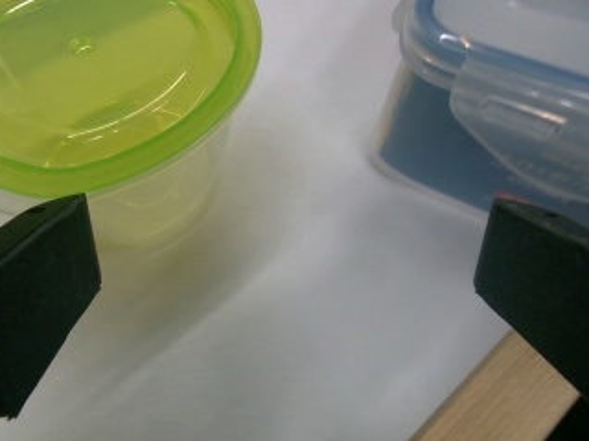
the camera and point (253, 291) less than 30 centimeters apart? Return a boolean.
true
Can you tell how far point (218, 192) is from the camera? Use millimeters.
159 millimeters
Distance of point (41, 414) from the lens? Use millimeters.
112 millimeters
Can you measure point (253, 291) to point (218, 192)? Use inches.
1.7 inches
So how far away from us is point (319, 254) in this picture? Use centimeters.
15.0 centimeters
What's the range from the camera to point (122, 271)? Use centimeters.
13.7 centimeters
